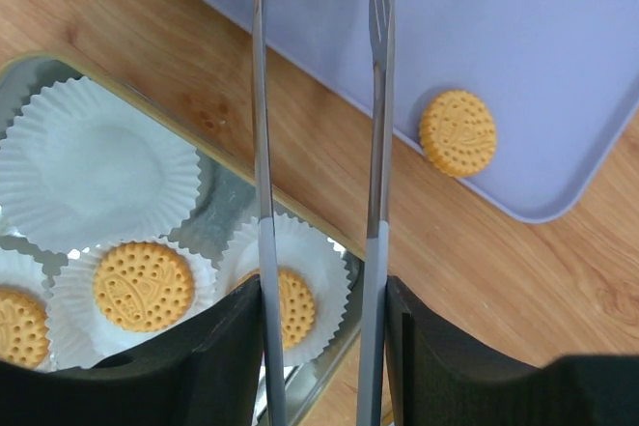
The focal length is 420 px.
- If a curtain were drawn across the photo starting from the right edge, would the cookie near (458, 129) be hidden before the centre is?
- yes
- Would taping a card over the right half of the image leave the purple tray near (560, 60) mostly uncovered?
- no
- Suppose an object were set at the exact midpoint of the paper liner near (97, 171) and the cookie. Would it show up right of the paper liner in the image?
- yes
